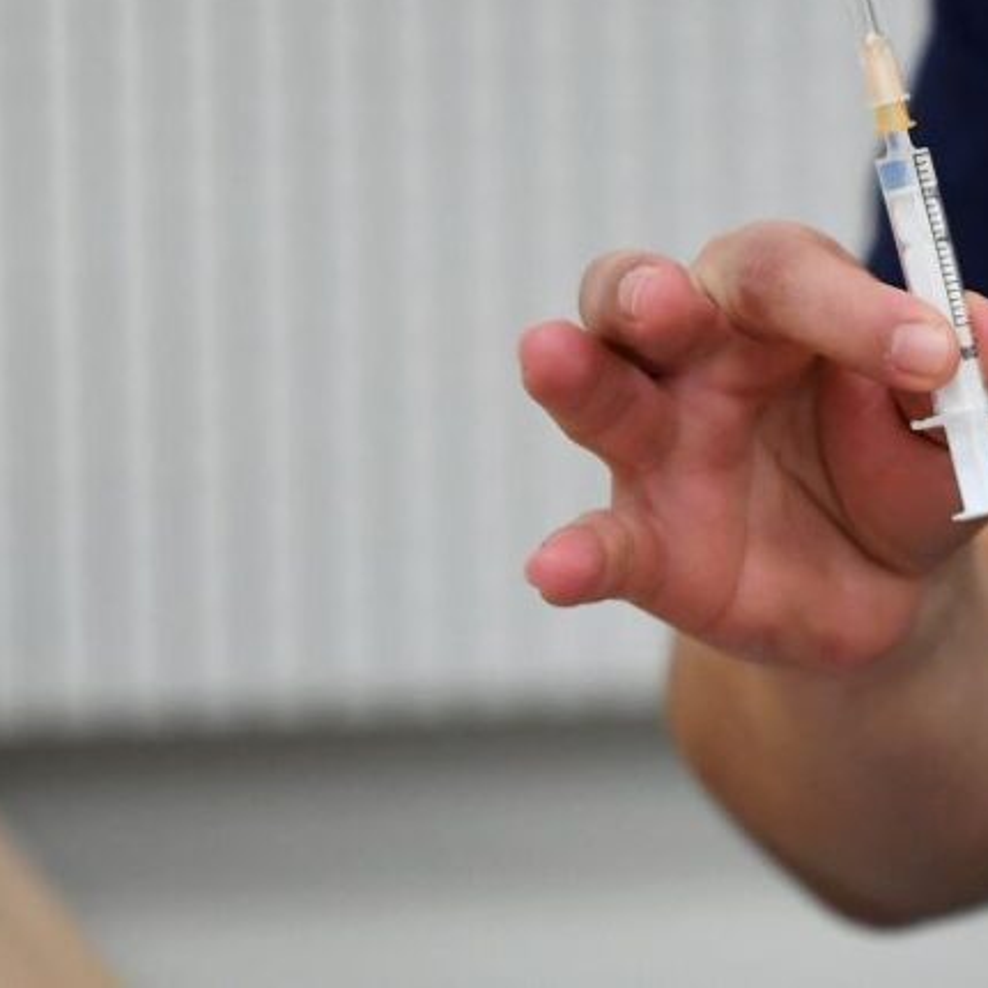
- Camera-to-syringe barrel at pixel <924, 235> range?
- The depth is 65.5 cm.
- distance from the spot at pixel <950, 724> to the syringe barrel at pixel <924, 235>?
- The distance is about 16.4 cm.
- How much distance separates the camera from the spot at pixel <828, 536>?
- I'd say 68.7 cm.
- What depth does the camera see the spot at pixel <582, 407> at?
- Its depth is about 63.7 cm.
